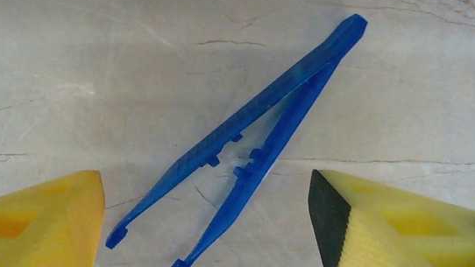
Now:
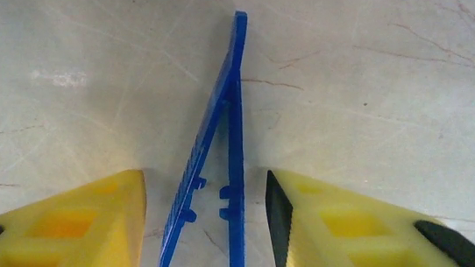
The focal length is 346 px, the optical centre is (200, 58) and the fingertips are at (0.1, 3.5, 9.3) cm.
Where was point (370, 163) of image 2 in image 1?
[338, 112]
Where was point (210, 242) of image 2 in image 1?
[201, 198]
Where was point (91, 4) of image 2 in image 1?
out of view
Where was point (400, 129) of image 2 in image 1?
[361, 76]
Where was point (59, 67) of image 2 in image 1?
[52, 44]
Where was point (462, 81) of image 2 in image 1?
[412, 26]
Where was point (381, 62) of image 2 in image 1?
[333, 14]
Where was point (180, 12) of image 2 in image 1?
out of view
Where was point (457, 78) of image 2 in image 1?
[407, 23]
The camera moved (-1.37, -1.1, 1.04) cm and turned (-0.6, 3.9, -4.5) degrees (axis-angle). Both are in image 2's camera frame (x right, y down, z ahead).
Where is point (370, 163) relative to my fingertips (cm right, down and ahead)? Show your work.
Same point in image 1: (338, 112)
Lens distortion: small
With the camera's turn undone = (338, 112) rotated by (0.6, -3.9, 4.5) degrees = (307, 117)
Shift in x = 307 - 370 = -63 px
Pixels from centre = 307 - 200 = 107 px
Depth = (focal length * move right - pixels from centre * move ahead) / shift = (346 * (-1.37) - 107 * 1.04) / (-63) = (-474.02 - 111.28) / (-63) = -585.3 / (-63) = 9.3 cm
Right of the camera = (x - centre x) * depth / focal length = (370 - 200) * 9.3 / 346 = 4.6 cm
Down from the camera = (y - centre y) * depth / focal length = (163 - 58) * 9.3 / 346 = 2.8 cm
From the fingertips = (right, down, depth) - fingertips = (4.6, 2.8, 9.3) - (0.1, 3.5, 9.3) = (4.5, -0.7, 0.0) cm
If I closed now, would that point be between the fingertips? maybe
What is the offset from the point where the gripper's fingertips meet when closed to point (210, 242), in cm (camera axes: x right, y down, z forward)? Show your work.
Same point in image 1: (201, 198)
Lens distortion: small
With the camera's turn undone = (201, 198) rotated by (0.6, -3.9, 4.5) degrees = (167, 193)
Shift in y = 193 - 242 = -49 px
Pixels from centre = 193 - 58 = 135 px
Depth = (focal length * move down - pixels from centre * move ahead) / shift = (346 * (-1.1) - 135 * 1.04) / (-49) = (-380.6 - 140.4) / (-49) = -521 / (-49) = 10.6 cm
Right of the camera = (x - centre x) * depth / focal length = (210 - 200) * 10.6 / 346 = 0.3 cm
Down from the camera = (y - centre y) * depth / focal length = (242 - 58) * 10.6 / 346 = 5.6 cm
From the fingertips = (right, down, depth) - fingertips = (0.3, 5.6, 10.6) - (0.1, 3.5, 9.3) = (0.2, 2.1, 1.3) cm
If I closed now, would that point be between the fingertips? no
